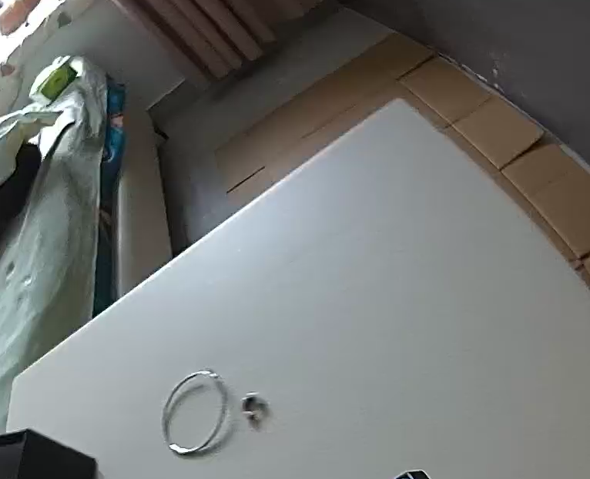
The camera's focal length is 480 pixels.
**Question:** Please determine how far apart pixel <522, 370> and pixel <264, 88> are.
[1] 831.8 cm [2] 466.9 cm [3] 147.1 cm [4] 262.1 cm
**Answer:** 3

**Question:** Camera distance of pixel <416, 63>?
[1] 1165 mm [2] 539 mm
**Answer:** 1

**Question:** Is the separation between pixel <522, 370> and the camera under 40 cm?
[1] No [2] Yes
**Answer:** 2

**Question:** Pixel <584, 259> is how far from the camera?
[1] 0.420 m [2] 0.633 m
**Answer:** 2

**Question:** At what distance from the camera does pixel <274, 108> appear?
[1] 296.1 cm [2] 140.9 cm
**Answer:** 2

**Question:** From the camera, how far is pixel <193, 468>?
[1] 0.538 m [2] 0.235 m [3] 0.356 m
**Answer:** 2

